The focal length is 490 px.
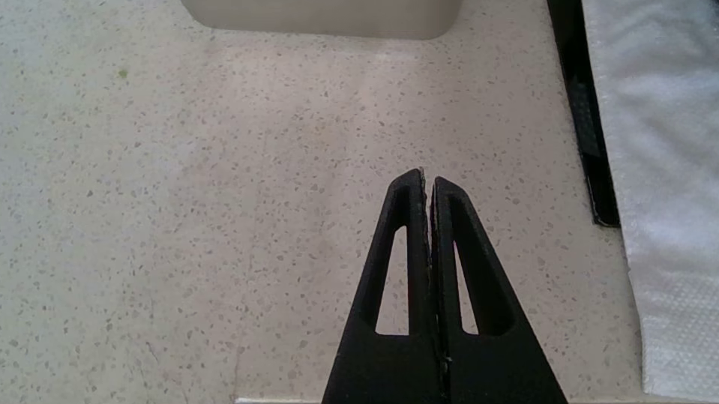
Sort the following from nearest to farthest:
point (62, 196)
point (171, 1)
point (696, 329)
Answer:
1. point (696, 329)
2. point (62, 196)
3. point (171, 1)

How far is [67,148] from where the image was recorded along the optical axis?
0.344m

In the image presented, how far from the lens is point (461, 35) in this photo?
0.376m

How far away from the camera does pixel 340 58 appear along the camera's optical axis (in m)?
0.370

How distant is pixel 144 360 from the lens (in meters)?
0.277

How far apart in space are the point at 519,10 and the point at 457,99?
106 mm

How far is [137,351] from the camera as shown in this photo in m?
0.279

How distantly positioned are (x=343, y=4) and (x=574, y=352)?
267mm

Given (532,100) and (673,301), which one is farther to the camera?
(532,100)

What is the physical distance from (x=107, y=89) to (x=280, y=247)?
18.7cm

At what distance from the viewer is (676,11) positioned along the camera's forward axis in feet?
1.175

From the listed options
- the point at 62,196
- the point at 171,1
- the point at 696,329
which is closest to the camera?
the point at 696,329

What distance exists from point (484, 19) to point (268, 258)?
0.822ft

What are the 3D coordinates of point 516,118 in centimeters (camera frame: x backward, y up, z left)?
(-33.8, 5.8, -11.0)

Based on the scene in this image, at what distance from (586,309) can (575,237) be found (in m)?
0.045

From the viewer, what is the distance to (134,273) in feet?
0.985

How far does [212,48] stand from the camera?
37.9 centimetres

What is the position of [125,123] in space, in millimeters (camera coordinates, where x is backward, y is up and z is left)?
(-350, 56, 166)

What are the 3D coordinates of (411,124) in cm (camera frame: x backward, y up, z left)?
(-34.0, 5.4, -3.7)

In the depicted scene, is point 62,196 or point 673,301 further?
point 62,196

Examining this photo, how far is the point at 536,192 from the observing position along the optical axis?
0.310 meters

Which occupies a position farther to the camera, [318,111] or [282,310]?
[318,111]

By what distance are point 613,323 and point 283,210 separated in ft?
0.685
